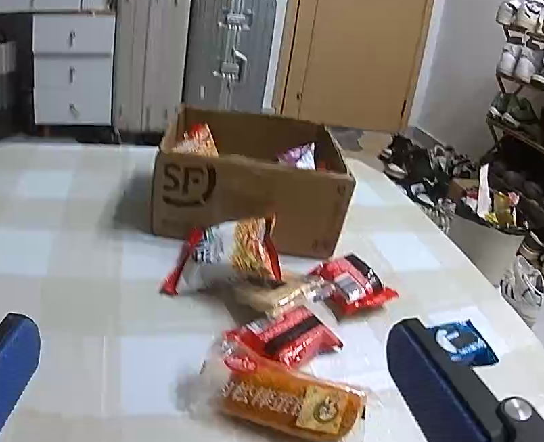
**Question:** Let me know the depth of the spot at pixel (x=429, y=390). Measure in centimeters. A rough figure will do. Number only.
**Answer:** 9

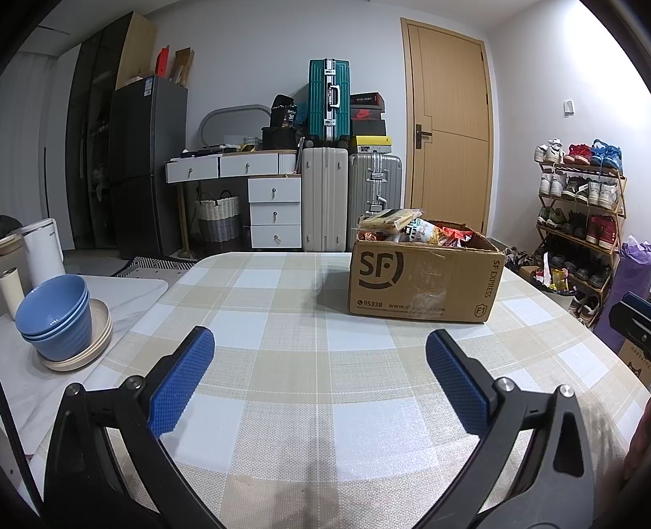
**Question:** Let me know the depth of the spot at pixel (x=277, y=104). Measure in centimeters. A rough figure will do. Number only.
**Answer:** 165

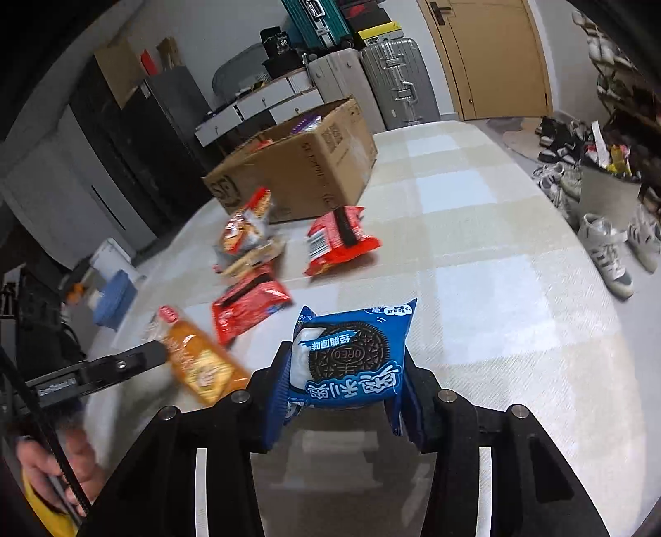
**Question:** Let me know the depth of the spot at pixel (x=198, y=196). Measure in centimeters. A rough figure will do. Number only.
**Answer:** 209

